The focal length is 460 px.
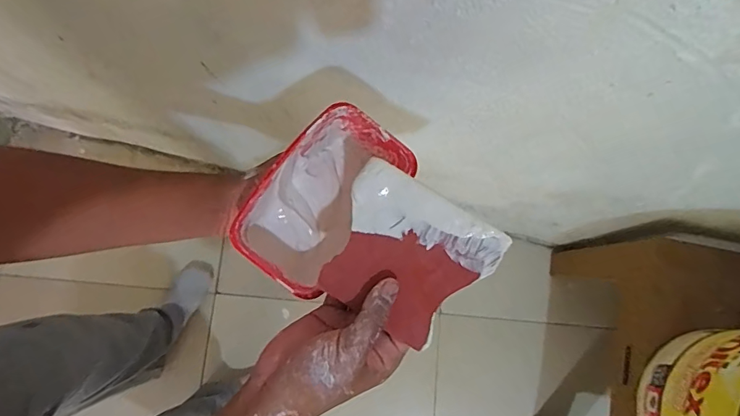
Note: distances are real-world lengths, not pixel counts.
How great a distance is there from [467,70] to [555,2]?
0.467 feet

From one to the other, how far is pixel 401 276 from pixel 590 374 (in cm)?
107.8

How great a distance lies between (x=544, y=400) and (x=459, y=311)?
0.301 meters

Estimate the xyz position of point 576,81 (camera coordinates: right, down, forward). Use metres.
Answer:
(0.213, -0.130, 0.479)

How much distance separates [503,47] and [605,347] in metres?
1.044

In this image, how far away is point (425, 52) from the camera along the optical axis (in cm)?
49.7

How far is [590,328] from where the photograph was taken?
3.845ft

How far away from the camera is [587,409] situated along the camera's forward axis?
113.7 centimetres

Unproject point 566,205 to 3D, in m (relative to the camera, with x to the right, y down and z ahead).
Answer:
(0.366, -0.004, 0.864)

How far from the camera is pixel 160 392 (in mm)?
1145

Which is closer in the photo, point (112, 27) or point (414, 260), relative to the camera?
point (414, 260)

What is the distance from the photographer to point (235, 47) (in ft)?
1.958

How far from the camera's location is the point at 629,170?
26.07 inches

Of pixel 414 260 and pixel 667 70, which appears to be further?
pixel 667 70

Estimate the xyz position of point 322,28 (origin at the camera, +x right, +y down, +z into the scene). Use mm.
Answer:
(-51, -195, 504)

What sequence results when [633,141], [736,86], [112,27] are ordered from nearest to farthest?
1. [736,86]
2. [633,141]
3. [112,27]

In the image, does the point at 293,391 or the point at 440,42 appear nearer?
the point at 293,391

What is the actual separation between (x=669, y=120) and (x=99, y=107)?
1.098 m

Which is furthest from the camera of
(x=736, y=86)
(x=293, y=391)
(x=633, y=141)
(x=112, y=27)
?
(x=112, y=27)

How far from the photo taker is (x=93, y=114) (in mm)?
1074

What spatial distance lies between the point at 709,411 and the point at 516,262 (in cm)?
70.3

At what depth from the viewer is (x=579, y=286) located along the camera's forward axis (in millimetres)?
1191

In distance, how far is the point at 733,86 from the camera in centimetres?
42.6
